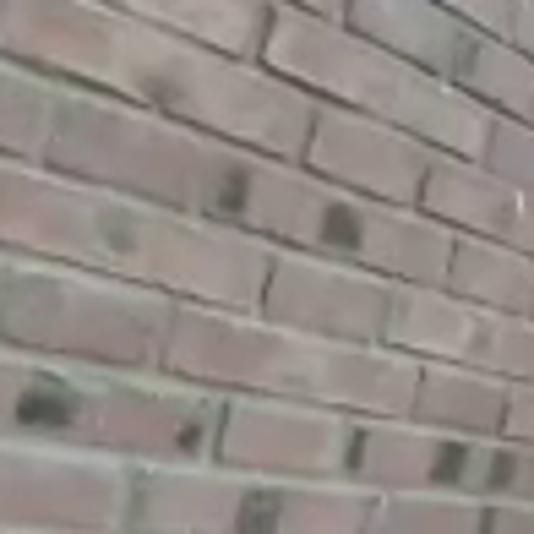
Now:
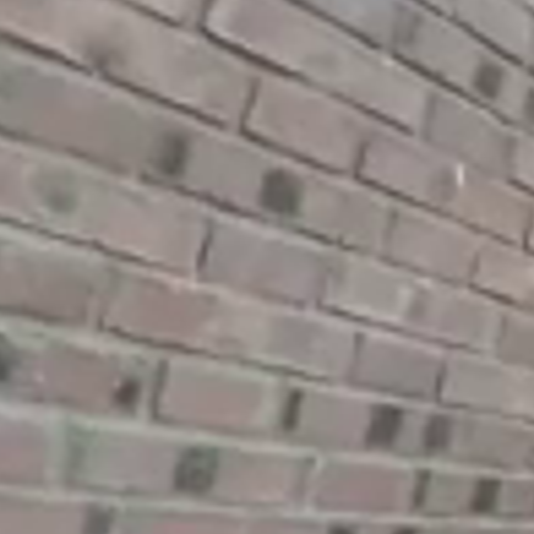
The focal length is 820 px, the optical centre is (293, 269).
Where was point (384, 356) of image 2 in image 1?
[447, 391]
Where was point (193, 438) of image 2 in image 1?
[256, 480]
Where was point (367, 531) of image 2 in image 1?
out of view
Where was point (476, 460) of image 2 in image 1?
out of view
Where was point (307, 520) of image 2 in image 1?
out of view
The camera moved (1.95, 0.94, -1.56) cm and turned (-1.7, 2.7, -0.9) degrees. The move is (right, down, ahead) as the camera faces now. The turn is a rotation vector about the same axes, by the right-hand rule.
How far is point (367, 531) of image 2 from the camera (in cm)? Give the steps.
Match in image 1: out of view, so can't triangulate
Estimated depth ≈ 77.1 cm
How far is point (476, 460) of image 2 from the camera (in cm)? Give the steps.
Match in image 1: out of view, so can't triangulate
Estimated depth ≈ 84.9 cm
